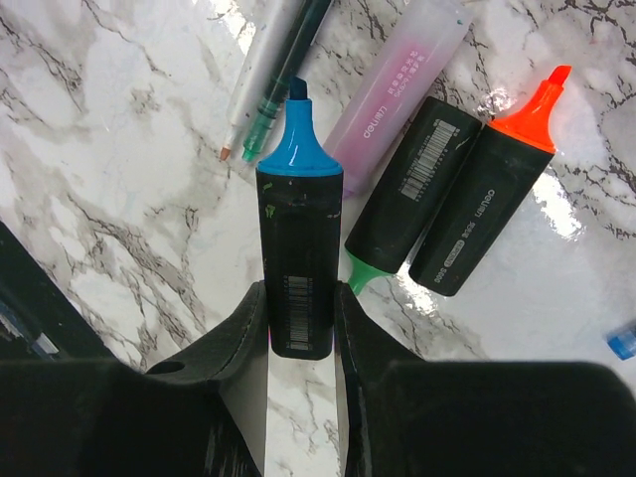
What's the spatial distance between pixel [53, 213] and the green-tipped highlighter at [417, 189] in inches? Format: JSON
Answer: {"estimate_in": 8.4}
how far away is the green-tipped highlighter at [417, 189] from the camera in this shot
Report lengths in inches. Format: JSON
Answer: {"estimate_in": 6.3}
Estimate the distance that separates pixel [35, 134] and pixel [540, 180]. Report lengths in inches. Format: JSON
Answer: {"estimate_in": 10.1}
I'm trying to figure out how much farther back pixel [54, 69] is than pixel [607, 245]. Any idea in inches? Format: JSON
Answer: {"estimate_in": 1.4}
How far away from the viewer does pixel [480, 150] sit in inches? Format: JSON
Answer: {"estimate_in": 5.8}
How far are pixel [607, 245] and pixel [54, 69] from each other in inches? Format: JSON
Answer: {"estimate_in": 10.8}
